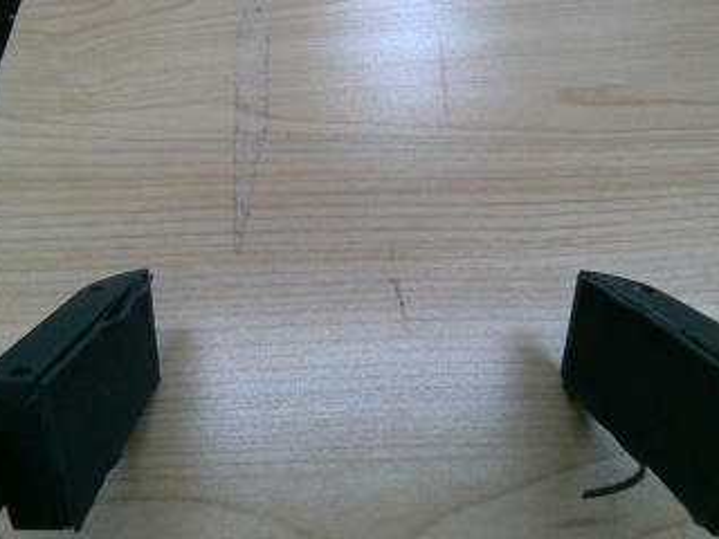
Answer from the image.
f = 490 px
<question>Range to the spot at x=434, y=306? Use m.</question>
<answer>0.109</answer>
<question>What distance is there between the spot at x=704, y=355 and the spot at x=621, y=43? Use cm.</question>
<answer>12.6</answer>
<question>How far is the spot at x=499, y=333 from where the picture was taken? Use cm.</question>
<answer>10.7</answer>
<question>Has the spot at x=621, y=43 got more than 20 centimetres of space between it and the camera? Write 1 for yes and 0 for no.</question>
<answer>0</answer>
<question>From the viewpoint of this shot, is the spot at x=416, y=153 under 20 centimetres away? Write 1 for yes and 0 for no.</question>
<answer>1</answer>
